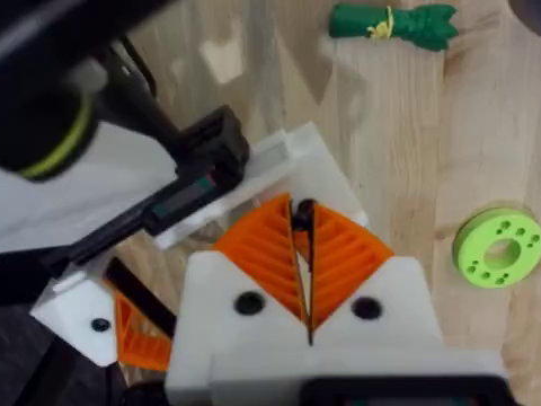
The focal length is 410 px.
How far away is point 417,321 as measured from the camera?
13.0 cm

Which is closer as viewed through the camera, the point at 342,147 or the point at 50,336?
the point at 342,147

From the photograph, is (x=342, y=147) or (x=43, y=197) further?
(x=342, y=147)

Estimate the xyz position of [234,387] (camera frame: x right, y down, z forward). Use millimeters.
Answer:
(-9, 50, 113)

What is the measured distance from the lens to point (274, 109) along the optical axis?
0.36 metres

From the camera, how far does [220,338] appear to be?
12.8 cm

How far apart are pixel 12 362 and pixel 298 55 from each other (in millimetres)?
1930

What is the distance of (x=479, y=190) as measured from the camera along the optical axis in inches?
15.34

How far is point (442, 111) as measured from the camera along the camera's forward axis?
355 millimetres

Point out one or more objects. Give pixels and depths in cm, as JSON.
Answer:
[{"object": "vegetable", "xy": [393, 23], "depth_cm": 30.4}, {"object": "small dark screw", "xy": [302, 211], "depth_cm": 20.0}]

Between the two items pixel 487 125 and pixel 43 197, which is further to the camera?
pixel 487 125

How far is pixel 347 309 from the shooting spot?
0.14 meters

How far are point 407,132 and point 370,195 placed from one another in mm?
69

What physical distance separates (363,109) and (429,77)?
6.2 centimetres

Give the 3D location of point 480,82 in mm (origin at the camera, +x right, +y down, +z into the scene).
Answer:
(183, -105, 344)

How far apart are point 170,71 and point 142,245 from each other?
172 mm

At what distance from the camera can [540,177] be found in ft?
1.26

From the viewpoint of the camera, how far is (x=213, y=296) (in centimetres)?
14.2
